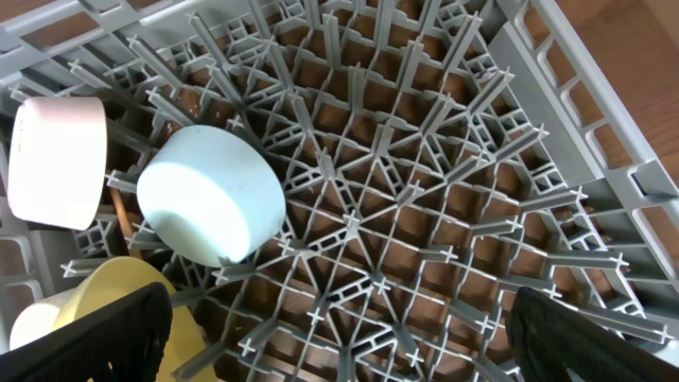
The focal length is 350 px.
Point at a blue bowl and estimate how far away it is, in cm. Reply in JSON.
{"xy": [213, 202], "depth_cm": 24.0}
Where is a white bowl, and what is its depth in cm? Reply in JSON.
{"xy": [58, 159], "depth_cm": 26.0}
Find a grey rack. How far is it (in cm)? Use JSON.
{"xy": [424, 159], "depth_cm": 34.0}
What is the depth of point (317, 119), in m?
0.354
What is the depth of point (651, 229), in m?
0.272
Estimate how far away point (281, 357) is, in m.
0.321
